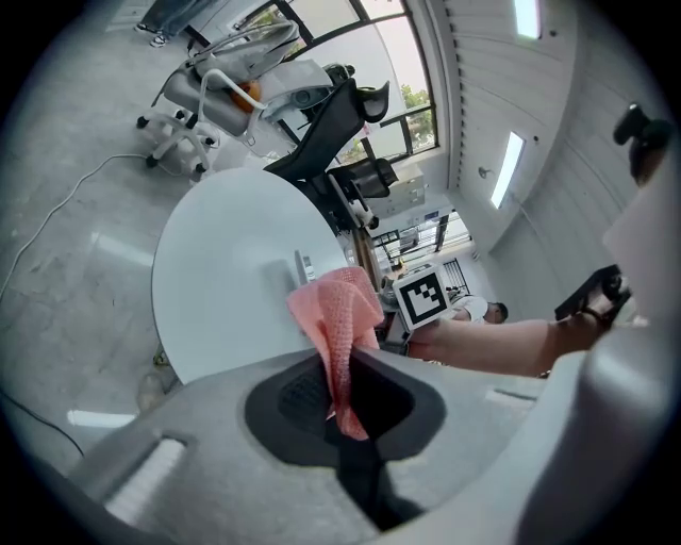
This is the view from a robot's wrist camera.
- farthest of the pink cloth located at (342,313) and pixel (318,247): pixel (318,247)
- pixel (350,167) camera range (meters): 1.57
- real distance the pink cloth located at (342,313) to pixel (350,167) (meters): 1.84
- distance from camera to pixel (282,362) (meters): 0.08
- farther-by pixel (470,153) vs pixel (215,294) (meters): 1.95
- distance pixel (387,228) to pixel (318,247) (meters): 4.02
- pixel (424,332) distance from viewpoint (meters): 0.19
